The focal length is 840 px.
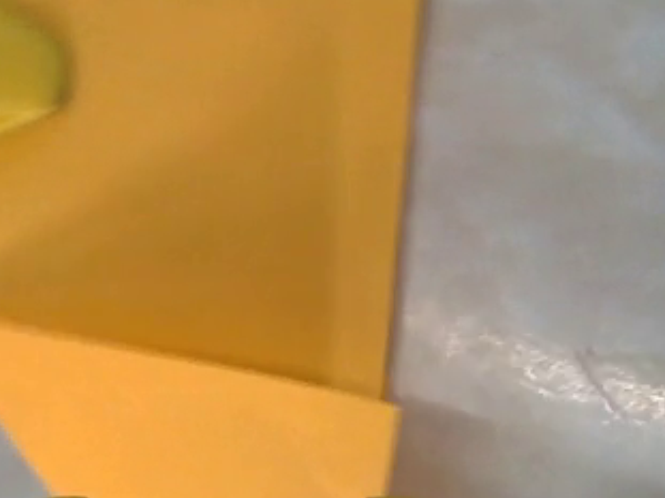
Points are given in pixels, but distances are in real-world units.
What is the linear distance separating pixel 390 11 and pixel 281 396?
0.303 feet

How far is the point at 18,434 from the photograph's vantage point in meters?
0.165

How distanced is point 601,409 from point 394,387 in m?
0.042

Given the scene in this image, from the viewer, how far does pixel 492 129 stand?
0.185 meters

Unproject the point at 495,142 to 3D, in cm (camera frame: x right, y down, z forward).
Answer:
(3.4, -2.3, 18.5)

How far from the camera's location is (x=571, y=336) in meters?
0.171

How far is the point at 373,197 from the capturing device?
0.187 meters

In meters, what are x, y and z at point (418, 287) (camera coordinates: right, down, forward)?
(0.018, 0.008, 0.187)

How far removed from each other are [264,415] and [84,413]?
3.6cm

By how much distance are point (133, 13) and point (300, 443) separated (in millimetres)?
101

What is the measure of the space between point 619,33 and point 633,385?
0.231ft

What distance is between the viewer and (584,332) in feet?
0.559

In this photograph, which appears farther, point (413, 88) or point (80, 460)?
point (413, 88)

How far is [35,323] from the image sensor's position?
0.163 metres

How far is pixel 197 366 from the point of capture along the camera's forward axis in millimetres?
166

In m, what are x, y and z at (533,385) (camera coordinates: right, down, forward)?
(0.039, 0.027, 0.173)

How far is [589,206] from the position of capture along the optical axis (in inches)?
6.86

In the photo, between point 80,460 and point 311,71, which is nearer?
point 80,460

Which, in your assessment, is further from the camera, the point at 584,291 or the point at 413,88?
the point at 413,88

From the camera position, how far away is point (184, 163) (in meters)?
0.178

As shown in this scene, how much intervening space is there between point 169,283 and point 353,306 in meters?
0.039
